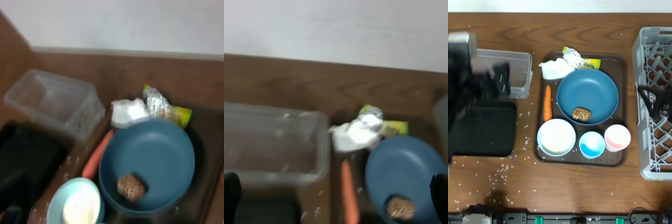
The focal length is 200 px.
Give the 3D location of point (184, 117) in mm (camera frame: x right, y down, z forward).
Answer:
(174, 13, 466)

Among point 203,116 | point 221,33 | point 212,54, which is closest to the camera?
point 203,116

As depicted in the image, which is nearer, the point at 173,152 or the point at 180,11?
the point at 173,152

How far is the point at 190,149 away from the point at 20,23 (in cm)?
91.4

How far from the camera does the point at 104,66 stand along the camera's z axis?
0.73m

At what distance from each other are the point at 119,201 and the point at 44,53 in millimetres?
798

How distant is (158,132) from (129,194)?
148mm

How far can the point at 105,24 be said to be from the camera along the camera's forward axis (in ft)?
2.23

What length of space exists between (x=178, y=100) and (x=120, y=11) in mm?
322

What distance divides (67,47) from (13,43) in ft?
0.92

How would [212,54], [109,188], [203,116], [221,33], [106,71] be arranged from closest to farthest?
1. [109,188]
2. [203,116]
3. [221,33]
4. [212,54]
5. [106,71]

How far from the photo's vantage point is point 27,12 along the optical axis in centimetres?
84.9

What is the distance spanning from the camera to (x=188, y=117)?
0.46m

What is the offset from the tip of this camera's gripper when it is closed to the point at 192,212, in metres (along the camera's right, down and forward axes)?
(0.135, 0.153, 0.262)

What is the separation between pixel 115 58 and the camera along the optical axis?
2.418 ft

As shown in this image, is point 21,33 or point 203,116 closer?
point 203,116

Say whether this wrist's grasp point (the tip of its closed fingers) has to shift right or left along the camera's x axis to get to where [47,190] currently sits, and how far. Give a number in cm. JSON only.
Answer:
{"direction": "left", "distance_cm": 17.0}

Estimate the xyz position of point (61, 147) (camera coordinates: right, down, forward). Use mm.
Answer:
(-130, 94, 551)

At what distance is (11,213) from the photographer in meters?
0.08

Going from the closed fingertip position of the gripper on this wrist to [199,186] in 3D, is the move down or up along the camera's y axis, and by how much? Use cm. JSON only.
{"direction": "down", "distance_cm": 11.1}

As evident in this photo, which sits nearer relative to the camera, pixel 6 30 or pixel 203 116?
pixel 203 116

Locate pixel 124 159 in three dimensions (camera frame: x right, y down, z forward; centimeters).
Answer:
(3.0, 11.1, 47.3)

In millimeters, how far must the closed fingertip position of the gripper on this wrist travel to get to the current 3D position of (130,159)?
385

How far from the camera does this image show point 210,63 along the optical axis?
544 mm

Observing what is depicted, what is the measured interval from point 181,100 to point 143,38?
26.0cm

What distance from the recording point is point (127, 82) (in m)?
0.64

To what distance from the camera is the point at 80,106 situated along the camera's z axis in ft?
1.66
